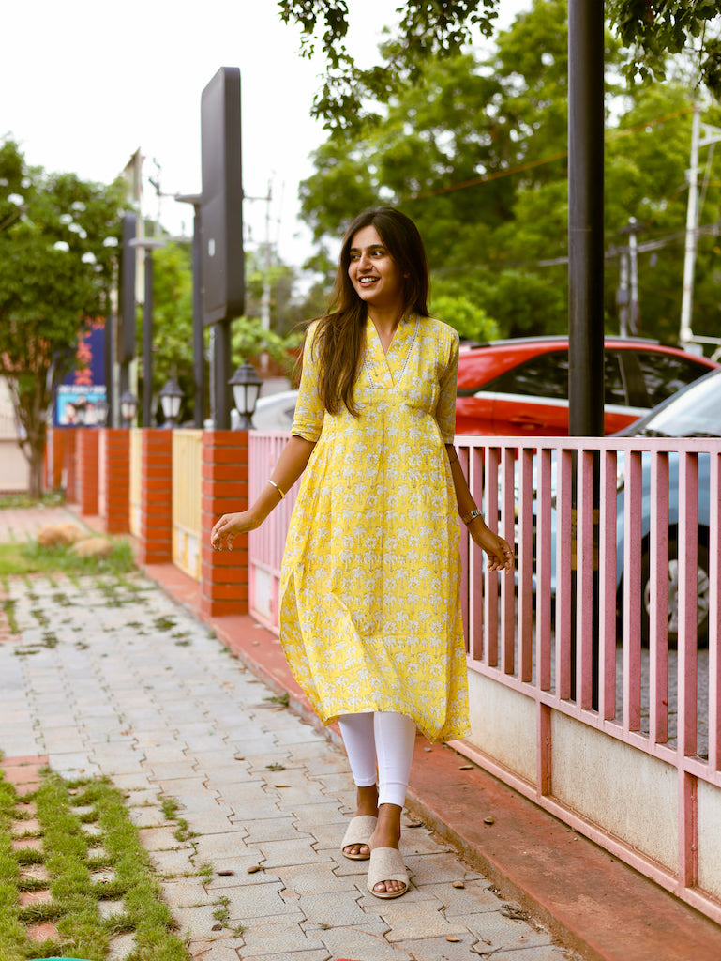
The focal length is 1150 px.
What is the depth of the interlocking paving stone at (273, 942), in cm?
292.0
